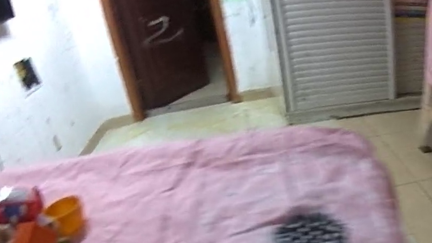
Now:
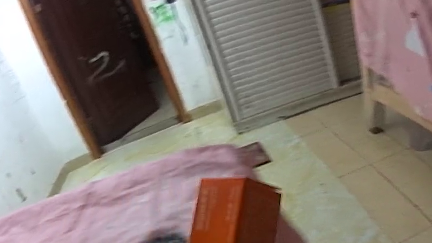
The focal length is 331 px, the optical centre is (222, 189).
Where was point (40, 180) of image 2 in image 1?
[78, 132]
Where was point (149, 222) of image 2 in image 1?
[286, 196]
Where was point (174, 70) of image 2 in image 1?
[234, 49]
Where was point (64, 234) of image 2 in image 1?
[164, 192]
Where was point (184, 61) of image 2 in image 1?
[245, 42]
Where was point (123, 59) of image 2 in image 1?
[182, 28]
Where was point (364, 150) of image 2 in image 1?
[412, 166]
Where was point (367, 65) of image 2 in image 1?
[431, 83]
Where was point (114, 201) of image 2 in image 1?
[230, 166]
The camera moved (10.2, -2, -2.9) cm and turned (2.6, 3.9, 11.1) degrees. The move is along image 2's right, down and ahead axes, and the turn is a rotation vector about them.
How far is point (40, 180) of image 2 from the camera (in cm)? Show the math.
In image 1: (78, 132)
Lens distortion: too large to triangulate
Depth by eye ≈ 219.4 cm
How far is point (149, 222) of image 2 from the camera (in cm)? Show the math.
In image 1: (286, 196)
Lens distortion: small
With the camera's turn undone = (286, 196) rotated by (-2.6, -3.9, -11.1) degrees = (265, 201)
Shift in x = 265 - 149 = 116 px
Pixels from centre = 265 - 222 = 43 px
Depth = (focal length × move right - pixels from centre × move ahead) / shift = (331 × 10.2 - 43 × (-2.9)) / 116 = (3376.2 - (-124.7)) / 116 = 3500.9 / 116 = 30.2 cm
